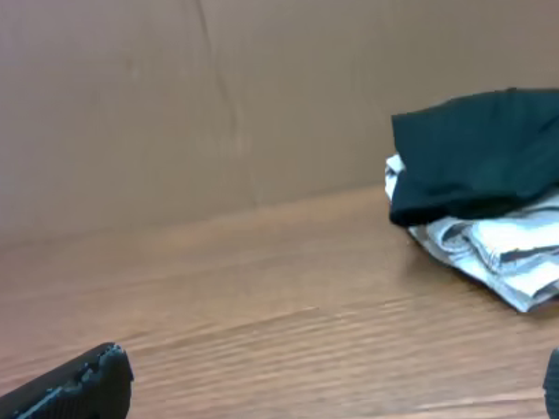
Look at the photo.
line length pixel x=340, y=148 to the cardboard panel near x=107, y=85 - 31 centimetres
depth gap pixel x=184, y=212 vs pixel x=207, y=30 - 13 centimetres
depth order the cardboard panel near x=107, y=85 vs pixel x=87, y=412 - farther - the cardboard panel near x=107, y=85
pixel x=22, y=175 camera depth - 67 centimetres
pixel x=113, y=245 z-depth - 65 centimetres
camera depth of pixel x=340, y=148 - 60 centimetres
